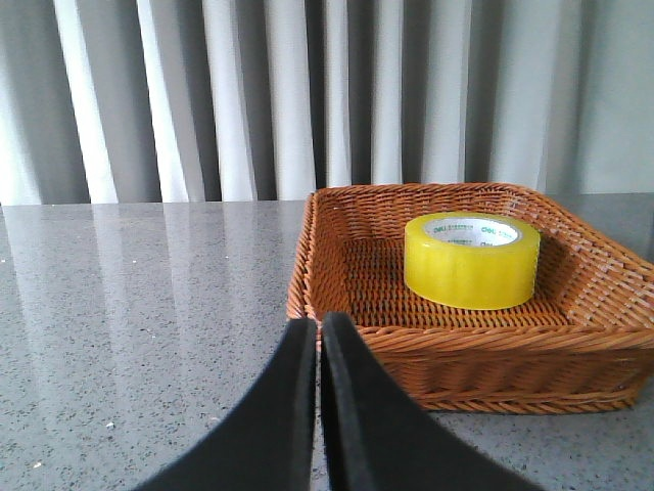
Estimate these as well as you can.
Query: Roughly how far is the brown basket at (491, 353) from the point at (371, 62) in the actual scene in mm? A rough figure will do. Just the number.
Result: 576
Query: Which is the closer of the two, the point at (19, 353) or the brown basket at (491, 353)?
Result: brown basket at (491, 353)
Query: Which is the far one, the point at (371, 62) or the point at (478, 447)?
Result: point at (371, 62)
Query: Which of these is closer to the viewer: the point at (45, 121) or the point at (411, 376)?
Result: point at (411, 376)
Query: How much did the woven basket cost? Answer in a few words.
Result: Can't tell from a photo.
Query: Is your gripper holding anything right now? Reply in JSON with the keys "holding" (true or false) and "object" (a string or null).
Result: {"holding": false, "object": null}
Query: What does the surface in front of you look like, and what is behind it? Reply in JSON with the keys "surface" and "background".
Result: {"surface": "grey speckled surface", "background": "pale hanging curtain or vertical folds"}
